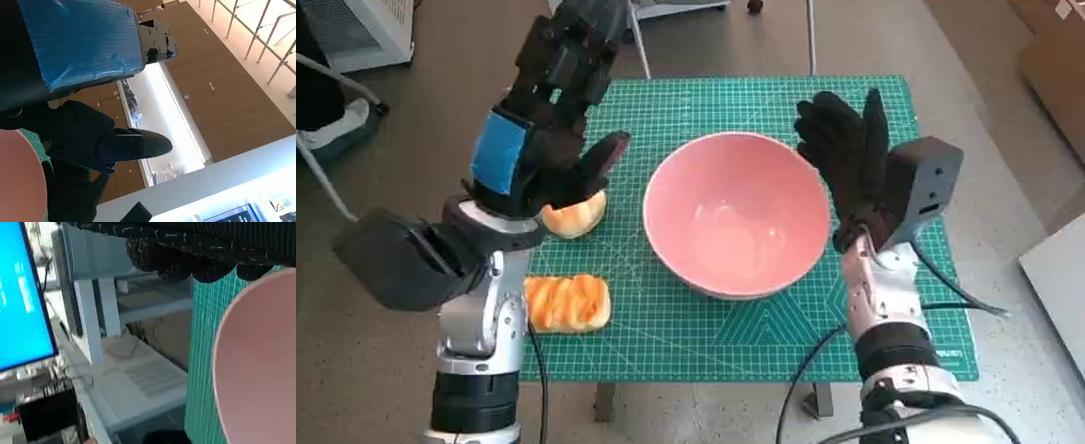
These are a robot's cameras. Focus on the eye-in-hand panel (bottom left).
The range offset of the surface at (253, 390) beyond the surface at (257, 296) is 2 inches.
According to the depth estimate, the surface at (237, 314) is 7 inches from the camera.
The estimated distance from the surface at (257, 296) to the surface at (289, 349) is 2 inches.
